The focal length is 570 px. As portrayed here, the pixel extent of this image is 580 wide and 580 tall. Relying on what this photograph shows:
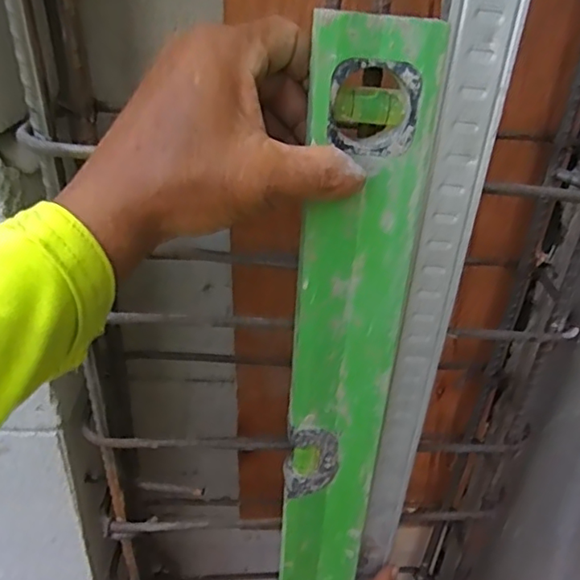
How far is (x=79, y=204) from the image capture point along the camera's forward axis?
23.5cm

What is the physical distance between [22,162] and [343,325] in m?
0.20

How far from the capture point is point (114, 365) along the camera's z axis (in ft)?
1.53

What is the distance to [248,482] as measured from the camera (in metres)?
0.61

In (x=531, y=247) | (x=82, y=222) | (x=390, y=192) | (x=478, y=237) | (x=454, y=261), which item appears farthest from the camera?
(x=478, y=237)

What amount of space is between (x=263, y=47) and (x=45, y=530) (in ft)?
1.33

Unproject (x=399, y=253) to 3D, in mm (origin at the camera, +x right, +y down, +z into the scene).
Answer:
(58, -19, 298)

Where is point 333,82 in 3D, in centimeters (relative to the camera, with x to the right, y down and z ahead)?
(2.0, -9.1, 25.9)

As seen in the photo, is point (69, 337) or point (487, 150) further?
point (487, 150)

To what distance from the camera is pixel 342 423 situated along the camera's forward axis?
353 millimetres

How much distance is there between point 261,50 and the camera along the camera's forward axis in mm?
253

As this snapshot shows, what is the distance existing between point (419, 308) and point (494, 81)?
0.13m

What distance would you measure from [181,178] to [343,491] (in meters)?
0.24

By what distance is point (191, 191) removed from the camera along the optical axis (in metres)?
0.24

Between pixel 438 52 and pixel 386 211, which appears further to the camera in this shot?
pixel 386 211

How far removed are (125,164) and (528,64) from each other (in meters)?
0.32

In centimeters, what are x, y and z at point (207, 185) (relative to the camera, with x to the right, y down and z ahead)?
(-3.3, -4.2, 23.8)

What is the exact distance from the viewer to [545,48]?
15.91 inches

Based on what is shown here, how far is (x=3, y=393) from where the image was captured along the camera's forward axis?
0.23 meters

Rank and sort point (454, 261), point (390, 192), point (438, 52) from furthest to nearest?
point (454, 261) > point (390, 192) > point (438, 52)

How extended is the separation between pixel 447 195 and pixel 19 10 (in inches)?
8.45

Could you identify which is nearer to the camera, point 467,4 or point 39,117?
point 467,4

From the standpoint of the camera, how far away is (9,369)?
0.23m
